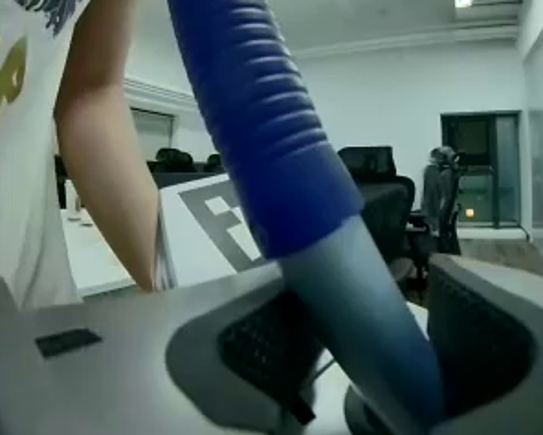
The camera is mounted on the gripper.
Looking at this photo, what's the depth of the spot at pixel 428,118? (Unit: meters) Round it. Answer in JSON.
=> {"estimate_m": 3.6}
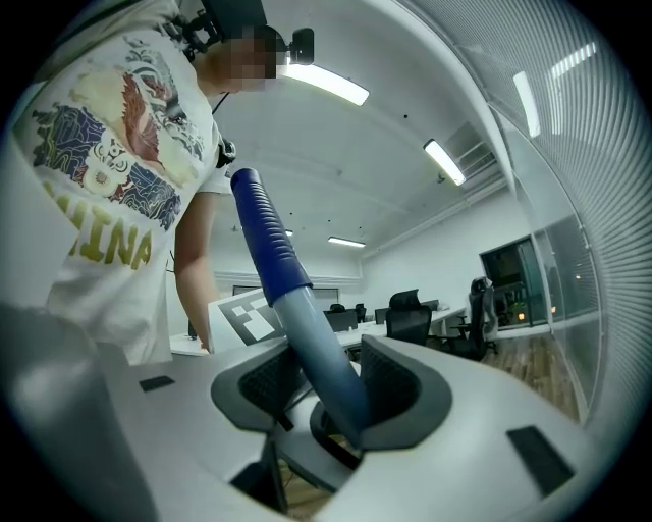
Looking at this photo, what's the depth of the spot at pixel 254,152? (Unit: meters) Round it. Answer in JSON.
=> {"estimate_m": 2.5}
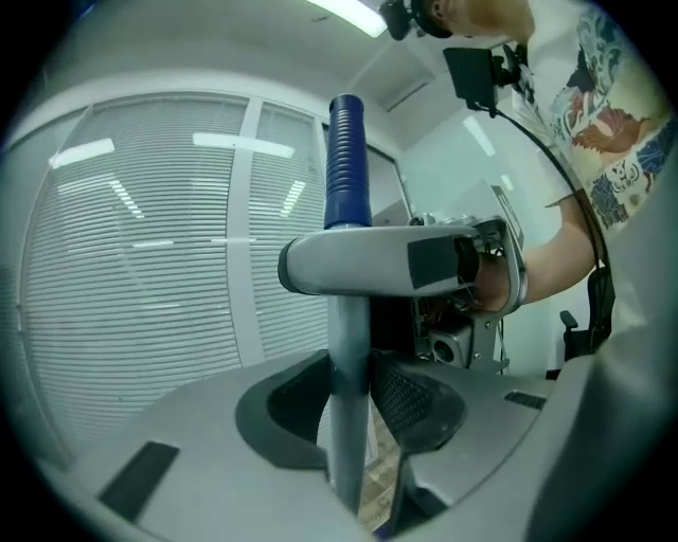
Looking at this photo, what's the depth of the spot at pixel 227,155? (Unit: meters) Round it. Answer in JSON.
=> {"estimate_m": 0.6}
